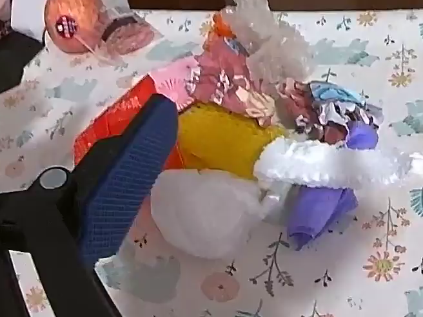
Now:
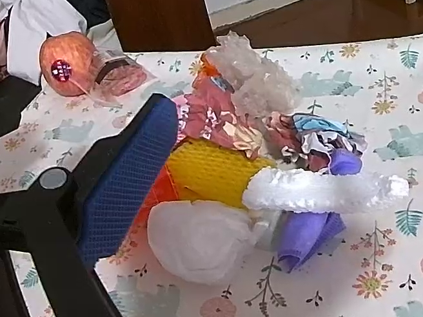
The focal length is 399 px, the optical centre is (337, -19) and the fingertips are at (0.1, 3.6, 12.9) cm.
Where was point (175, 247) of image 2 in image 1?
[178, 217]
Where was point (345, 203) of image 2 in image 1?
[361, 179]
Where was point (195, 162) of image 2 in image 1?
[203, 128]
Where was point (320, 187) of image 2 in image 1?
[336, 161]
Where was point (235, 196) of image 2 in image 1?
[245, 166]
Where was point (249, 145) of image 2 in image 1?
[262, 112]
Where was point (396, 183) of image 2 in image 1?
[417, 161]
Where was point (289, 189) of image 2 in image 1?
[304, 162]
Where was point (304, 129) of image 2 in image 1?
[321, 98]
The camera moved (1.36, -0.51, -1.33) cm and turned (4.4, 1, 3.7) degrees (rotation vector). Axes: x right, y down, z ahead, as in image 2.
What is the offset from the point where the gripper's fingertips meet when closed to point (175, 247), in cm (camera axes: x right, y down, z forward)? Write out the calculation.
Same point in image 1: (178, 217)
Lens distortion: too large to triangulate
Estimated depth: about 19.3 cm
Right of the camera: about -10.2 cm
Down from the camera: about 16.6 cm
From the fingertips = (right, down, depth) - fingertips = (-10.2, 16.6, 19.3) - (0.1, 3.6, 12.9) = (-10.3, 13.0, 6.4) cm
Between the fingers? no
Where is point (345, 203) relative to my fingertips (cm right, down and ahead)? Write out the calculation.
Same point in image 1: (361, 179)
Lens distortion: too large to triangulate
Estimated depth: about 21.1 cm
Right of the camera: about 0.5 cm
Down from the camera: about 13.2 cm
From the fingertips = (right, down, depth) - fingertips = (0.5, 13.2, 21.1) - (0.1, 3.6, 12.9) = (0.4, 9.6, 8.2) cm
Between the fingers? no
